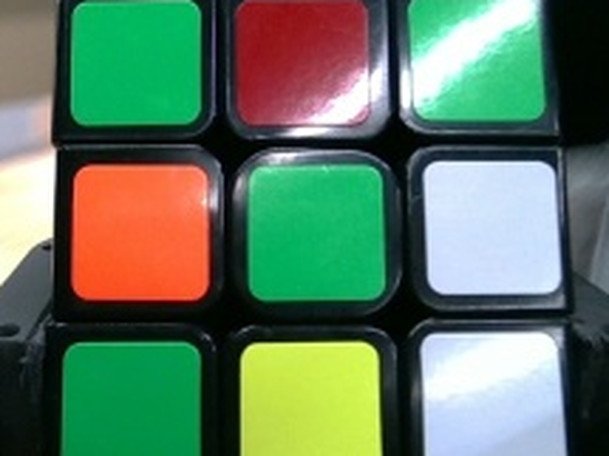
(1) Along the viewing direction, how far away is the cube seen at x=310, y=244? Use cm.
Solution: 7.5 cm
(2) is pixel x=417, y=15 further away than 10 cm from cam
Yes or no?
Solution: No
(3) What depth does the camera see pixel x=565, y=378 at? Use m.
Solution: 0.078 m
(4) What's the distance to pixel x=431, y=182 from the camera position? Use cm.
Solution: 7.8 cm
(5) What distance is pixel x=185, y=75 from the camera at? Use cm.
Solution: 7.6 cm
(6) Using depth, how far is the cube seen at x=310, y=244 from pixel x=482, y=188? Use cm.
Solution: 2.2 cm
